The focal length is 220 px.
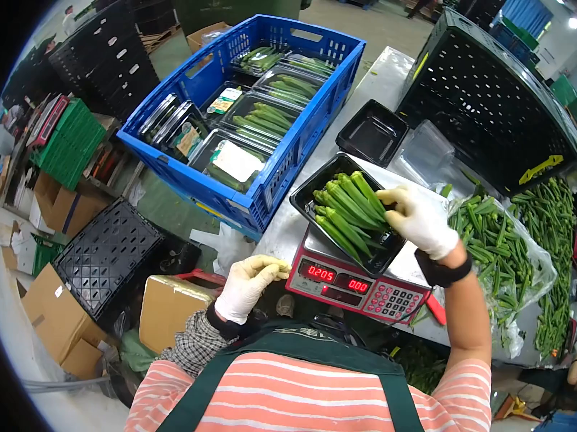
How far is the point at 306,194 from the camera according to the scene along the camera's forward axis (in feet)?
1.336

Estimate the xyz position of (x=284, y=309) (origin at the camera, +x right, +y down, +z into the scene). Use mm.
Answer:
(-34, 525, 1171)

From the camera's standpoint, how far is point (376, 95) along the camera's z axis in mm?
633

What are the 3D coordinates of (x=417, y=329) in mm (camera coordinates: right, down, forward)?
(322, 295, 439)

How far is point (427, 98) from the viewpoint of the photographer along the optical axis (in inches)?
25.55

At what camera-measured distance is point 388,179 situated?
42.9 centimetres

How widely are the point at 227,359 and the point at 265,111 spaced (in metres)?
0.521

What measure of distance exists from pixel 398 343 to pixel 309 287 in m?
1.134

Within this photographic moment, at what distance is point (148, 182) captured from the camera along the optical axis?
140.9 centimetres

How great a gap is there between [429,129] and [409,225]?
495 millimetres

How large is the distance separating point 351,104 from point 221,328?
68.4 cm

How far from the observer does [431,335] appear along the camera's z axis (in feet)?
1.410

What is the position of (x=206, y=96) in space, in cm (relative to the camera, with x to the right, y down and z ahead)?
(-26.6, -36.6, 58.1)

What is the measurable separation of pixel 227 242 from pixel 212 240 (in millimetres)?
99

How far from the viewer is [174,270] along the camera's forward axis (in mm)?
1121

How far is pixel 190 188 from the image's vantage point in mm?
526

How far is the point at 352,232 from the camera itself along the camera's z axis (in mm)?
353

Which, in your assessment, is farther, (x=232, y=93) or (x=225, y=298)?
(x=232, y=93)

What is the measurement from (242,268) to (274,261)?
51mm
